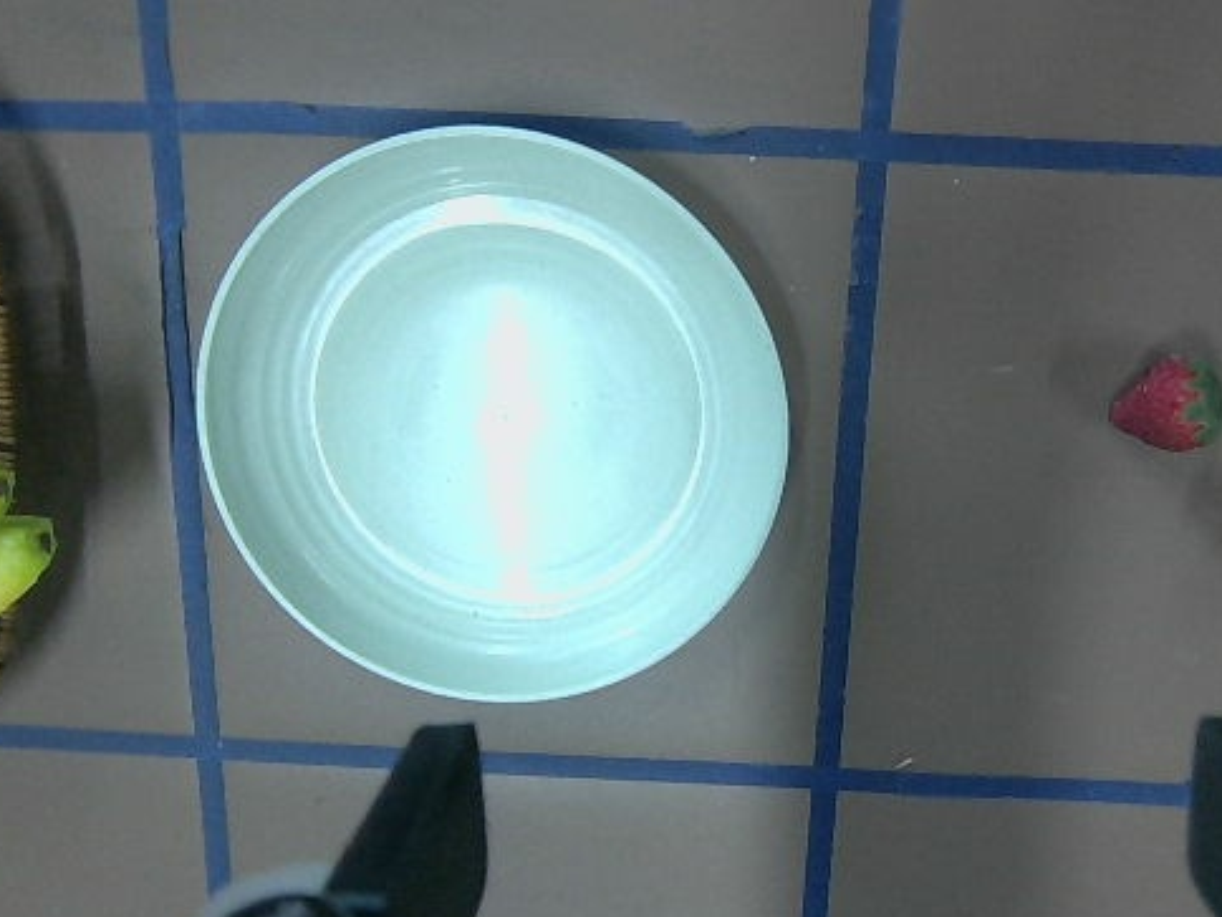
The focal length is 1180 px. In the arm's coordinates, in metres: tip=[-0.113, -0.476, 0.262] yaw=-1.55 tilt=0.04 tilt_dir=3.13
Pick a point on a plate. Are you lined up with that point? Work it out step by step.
Plate: at (491, 387)
Going straight down, the gripper lands at: (799, 382)
Gap right in the image ≈ -0.107 m
Gap up in the image ≈ 0.001 m
Image right, in the arm's axes = (cos(yaw), sin(yaw)) = (cos(-1.55), sin(-1.55)) = (0.021, -1.000)
Image up, in the arm's axes = (-sin(yaw), cos(yaw)) = (1.000, 0.021)
Move = gap right · image right + gap up · image up = -0.107 · (0.021, -1.000) + 0.001 · (1.000, 0.021) = (-0.001, 0.107) m
Target = tip + move = (-0.113, -0.476) + (-0.001, 0.107) = (-0.114, -0.369) m
Distance to move = √((-0.001)² + 0.107²) = 0.107 m
Lined up (within 0.02 m)? 0.107 ≥ 0.02, so no
